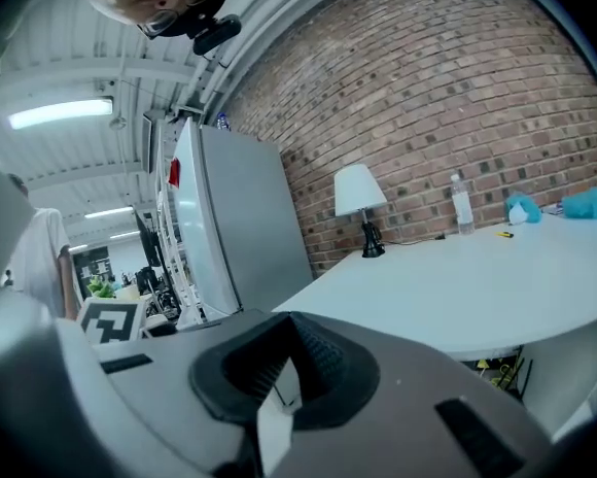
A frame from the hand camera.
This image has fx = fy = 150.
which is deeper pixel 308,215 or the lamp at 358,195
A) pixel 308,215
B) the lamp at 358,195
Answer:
A
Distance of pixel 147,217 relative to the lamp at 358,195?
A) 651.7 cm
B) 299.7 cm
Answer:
B
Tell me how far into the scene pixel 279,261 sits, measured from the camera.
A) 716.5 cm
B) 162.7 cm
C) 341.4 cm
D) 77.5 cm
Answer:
D
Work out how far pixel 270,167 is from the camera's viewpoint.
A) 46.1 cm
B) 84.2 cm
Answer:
B
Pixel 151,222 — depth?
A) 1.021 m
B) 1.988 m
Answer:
B
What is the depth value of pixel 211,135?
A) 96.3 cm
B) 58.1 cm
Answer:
B
